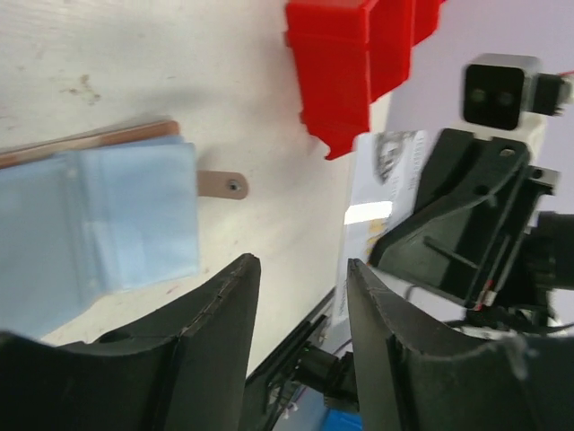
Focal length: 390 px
Which one is more in the foreground, the surface at [171, 89] or the surface at [375, 149]?
the surface at [375, 149]
Distance from camera to the surface at [323, 18]: does it exceed 80 centimetres?
no
Seen from the camera, which is farther off, the surface at [344, 168] or the surface at [572, 256]?
the surface at [344, 168]
